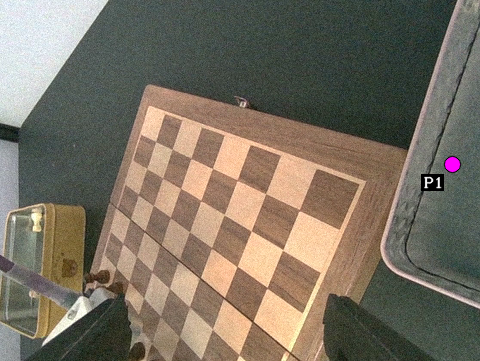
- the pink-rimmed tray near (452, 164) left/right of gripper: Right.
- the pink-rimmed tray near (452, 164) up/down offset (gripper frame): Up by 7mm.
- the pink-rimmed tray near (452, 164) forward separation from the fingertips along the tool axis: 109mm.
